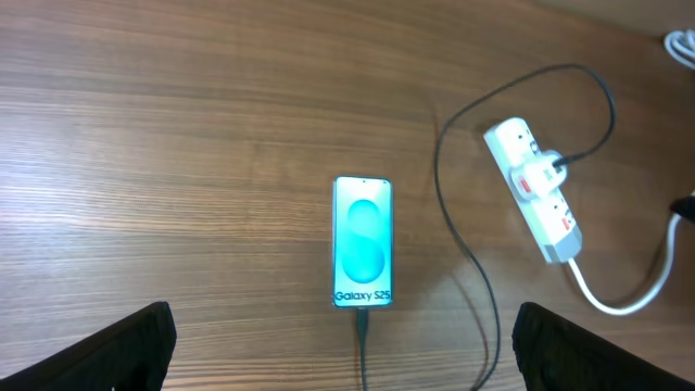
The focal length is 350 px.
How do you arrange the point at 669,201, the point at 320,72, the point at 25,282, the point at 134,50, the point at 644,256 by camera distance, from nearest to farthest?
the point at 25,282
the point at 134,50
the point at 320,72
the point at 644,256
the point at 669,201

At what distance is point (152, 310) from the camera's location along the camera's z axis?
0.282ft

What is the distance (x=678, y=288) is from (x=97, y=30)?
885 millimetres

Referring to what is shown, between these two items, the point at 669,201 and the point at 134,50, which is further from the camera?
the point at 669,201

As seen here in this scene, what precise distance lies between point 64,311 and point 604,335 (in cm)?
66.3

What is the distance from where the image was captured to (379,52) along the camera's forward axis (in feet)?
1.494

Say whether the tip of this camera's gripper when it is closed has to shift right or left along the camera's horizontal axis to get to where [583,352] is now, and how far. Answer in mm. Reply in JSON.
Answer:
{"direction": "right", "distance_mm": 47}

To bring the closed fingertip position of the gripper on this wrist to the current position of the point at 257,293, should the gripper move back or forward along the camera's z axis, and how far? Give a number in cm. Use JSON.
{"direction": "forward", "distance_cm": 26.9}

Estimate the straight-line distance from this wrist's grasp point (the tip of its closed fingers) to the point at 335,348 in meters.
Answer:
0.315

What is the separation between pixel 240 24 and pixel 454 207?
34.1 cm

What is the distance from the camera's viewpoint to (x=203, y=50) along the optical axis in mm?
384

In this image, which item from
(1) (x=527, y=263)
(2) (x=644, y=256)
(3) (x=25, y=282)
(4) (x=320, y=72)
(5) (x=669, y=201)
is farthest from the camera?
(5) (x=669, y=201)

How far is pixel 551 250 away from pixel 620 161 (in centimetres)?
23.9

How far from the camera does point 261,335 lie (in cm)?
35.9

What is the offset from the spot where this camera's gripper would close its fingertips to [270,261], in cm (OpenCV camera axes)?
(-8.1, 3.5, 27.8)

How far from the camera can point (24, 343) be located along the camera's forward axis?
0.976ft

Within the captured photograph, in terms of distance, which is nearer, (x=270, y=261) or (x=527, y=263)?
(x=270, y=261)

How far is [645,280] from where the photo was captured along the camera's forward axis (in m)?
0.551

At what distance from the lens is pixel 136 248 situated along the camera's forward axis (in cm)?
33.5

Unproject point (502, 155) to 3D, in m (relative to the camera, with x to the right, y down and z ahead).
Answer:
(0.208, -0.055, 0.474)

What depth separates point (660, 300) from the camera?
0.555 meters

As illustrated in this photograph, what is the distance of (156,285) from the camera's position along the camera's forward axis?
336 mm

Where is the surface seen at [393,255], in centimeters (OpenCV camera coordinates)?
(5.4, 7.0, 41.9)

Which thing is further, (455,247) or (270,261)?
(455,247)

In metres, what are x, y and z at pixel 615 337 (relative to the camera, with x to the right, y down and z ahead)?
(0.393, 0.207, 0.513)

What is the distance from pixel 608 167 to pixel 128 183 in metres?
0.673
